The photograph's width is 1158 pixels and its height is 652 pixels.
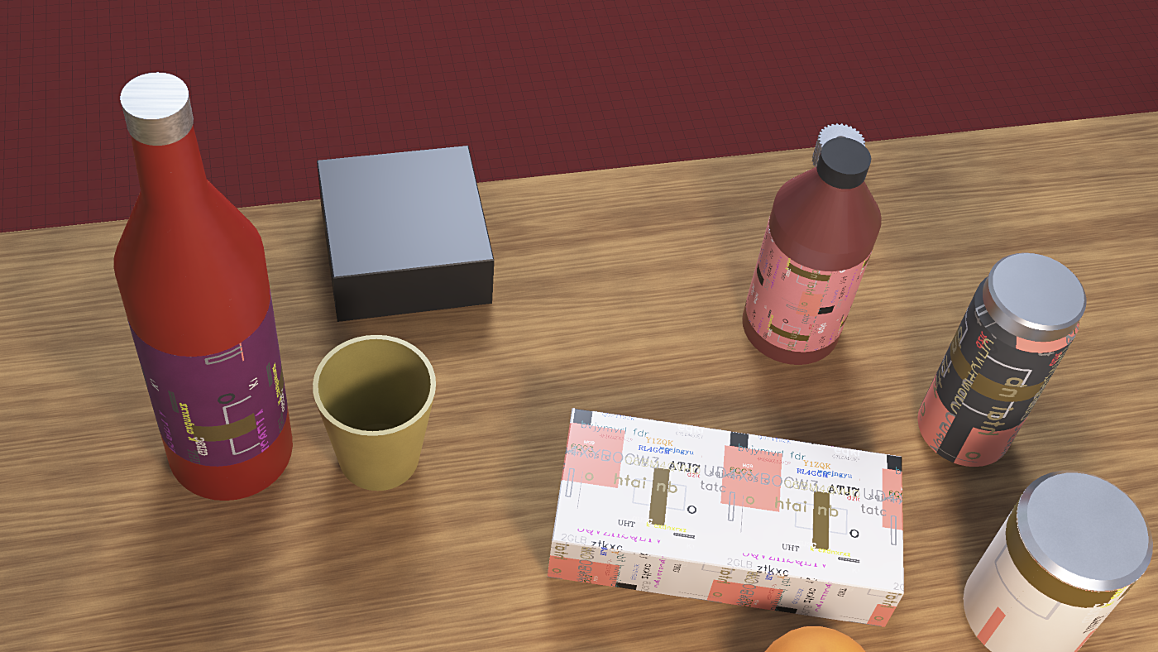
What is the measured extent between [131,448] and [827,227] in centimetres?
44.7

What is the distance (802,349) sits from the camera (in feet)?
3.126

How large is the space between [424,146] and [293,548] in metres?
1.416

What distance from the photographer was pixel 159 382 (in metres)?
0.782

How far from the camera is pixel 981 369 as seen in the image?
850 mm

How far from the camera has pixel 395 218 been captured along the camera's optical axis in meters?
0.954

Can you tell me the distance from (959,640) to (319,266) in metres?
0.480

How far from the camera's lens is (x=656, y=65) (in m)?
2.360

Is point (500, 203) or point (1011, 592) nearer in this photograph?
point (1011, 592)

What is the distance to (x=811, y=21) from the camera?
8.054 ft

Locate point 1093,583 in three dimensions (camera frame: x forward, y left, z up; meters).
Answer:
(0.761, -0.272, -0.136)

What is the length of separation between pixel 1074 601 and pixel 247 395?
1.521 feet

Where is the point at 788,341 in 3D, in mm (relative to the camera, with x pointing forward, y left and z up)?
(947, -138, -10)

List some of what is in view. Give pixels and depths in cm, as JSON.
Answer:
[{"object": "cup", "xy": [375, 401], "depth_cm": 89.4}, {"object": "bottle", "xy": [199, 308], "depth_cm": 72.4}]

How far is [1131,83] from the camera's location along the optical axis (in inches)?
95.48

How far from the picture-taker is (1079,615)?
30.90 inches

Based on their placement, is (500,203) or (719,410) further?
(500,203)
